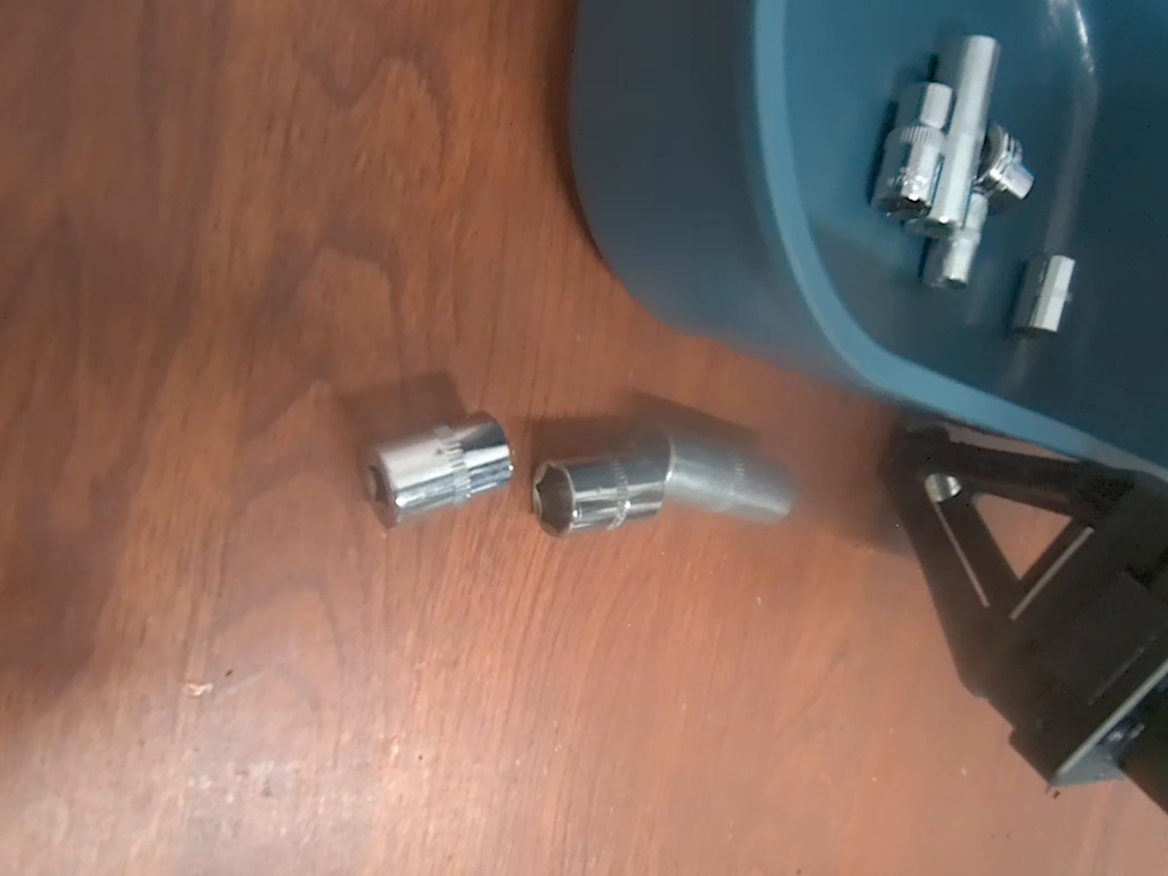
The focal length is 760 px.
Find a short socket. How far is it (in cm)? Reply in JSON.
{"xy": [427, 473], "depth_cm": 13.9}
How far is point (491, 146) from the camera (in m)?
0.152
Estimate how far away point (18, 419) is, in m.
0.114
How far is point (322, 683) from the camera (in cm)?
15.1
